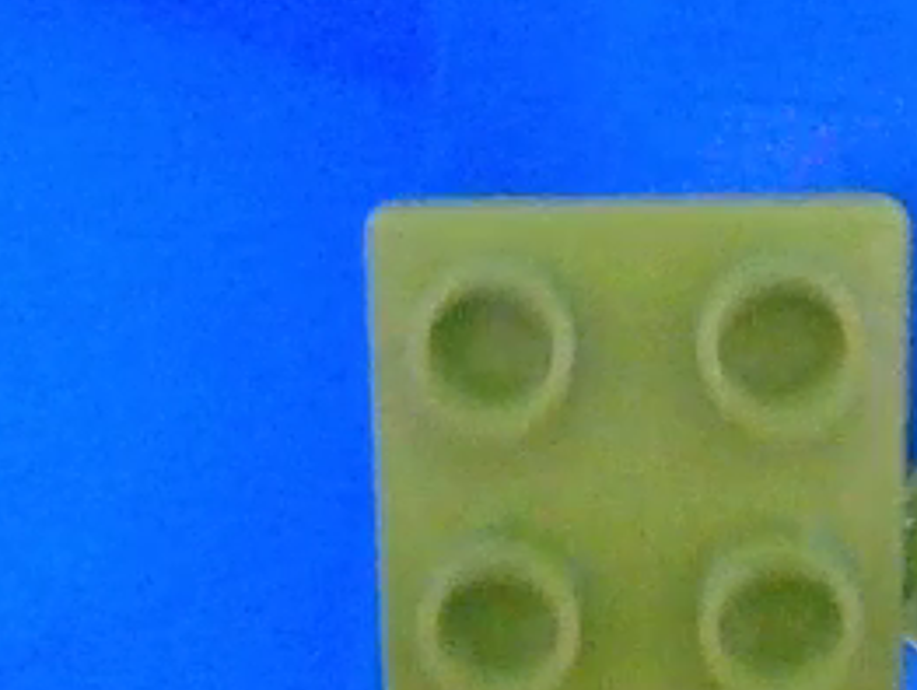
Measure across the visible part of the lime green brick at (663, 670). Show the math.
Real size: about 3.0 cm
Edges: (386, 670), (897, 670)
Size in pixels = 897 - 386 = 511 px
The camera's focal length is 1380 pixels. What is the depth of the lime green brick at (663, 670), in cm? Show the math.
Depth = focal length * real size / size in pixels = 1380 * 3.0 / 511 = 8.1 cm
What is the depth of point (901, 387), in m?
0.078
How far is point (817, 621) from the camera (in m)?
0.078
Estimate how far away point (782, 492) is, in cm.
7.8
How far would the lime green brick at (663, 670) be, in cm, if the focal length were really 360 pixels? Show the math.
Depth = focal length * real size / size in pixels = 360 * 3.0 / 511 = 2.1 cm
